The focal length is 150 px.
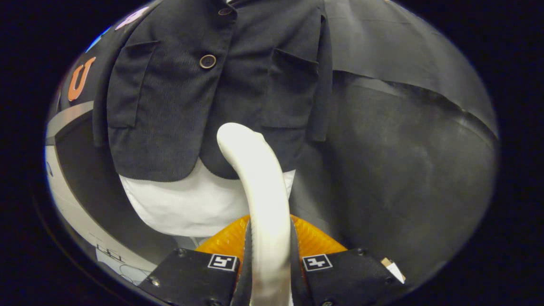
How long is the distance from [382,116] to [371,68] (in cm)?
18.6

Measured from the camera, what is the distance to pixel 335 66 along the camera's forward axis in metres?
0.437

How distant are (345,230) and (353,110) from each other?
1.563 ft

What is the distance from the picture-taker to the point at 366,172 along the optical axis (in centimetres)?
39.2

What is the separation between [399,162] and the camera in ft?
0.985

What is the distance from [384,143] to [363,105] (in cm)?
14.7

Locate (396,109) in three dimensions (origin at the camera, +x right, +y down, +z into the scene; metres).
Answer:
(0.337, -0.138, 0.295)

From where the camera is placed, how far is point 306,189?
60.9 centimetres

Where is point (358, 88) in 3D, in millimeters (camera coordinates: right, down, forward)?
(272, -235, 387)

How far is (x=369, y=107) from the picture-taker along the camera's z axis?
36.8 cm

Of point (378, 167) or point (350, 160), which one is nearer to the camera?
point (378, 167)

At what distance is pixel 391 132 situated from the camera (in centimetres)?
31.8

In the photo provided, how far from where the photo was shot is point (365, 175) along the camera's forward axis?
1.292 feet

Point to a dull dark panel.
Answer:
[408, 172]

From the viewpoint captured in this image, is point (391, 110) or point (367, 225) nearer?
point (391, 110)

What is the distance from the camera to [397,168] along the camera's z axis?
30.6 centimetres

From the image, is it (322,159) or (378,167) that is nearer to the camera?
(378,167)

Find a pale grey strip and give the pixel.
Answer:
[68,117]

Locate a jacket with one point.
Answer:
(194, 100)

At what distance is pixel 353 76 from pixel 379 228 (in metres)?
0.564
